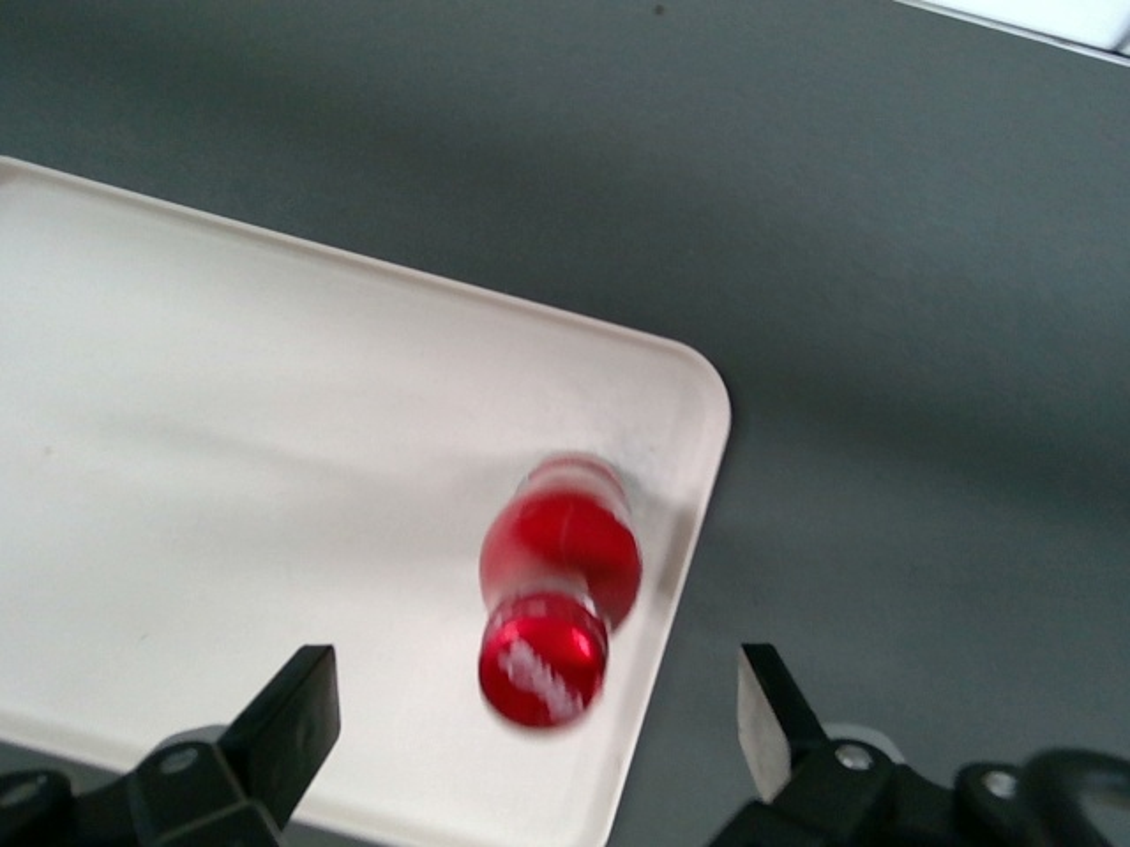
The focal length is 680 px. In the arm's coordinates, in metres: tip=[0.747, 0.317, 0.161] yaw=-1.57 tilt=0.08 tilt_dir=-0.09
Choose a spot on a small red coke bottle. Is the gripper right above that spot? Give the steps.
Small red coke bottle: pixel (548, 586)
Going straight down, the gripper lands at: (530, 657)
Offset right in the picture ≈ 0.005 m
Offset up in the picture ≈ 0.017 m
Picture right, in the arm's axes = (cos(yaw), sin(yaw)) = (cos(-1.57), sin(-1.57)) = (0.001, -1.000)
Picture up, in the arm's axes = (-sin(yaw), cos(yaw)) = (1.000, 0.001)
Move = offset right · picture right + offset up · picture up = 0.005 · (0.001, -1.000) + 0.017 · (1.000, 0.001) = (0.017, -0.005) m
Goal = tip + move = (0.747, 0.317) + (0.017, -0.005) = (0.764, 0.312) m
Length of the move = √(0.017² + (-0.005)²) = 0.018 m
Lined up (within 0.02 m)? 0.018 < 0.02, so yes
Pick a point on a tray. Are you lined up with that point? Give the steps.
Tray: pixel (269, 433)
Going straight down, the gripper lands at: (530, 657)
Offset right in the picture ≈ -0.134 m
Offset up in the picture ≈ 0.042 m
Picture right, in the arm's axes = (cos(yaw), sin(yaw)) = (cos(-1.57), sin(-1.57)) = (0.001, -1.000)
Picture up, in the arm's axes = (-sin(yaw), cos(yaw)) = (1.000, 0.001)
Move = offset right · picture right + offset up · picture up = -0.134 · (0.001, -1.000) + 0.042 · (1.000, 0.001) = (0.042, 0.134) m
Goal = tip + move = (0.747, 0.317) + (0.042, 0.134) = (0.789, 0.451) m
Length of the move = √(0.042² + 0.134²) = 0.140 m
Lined up (within 0.02 m)? 0.140 ≥ 0.02, so no
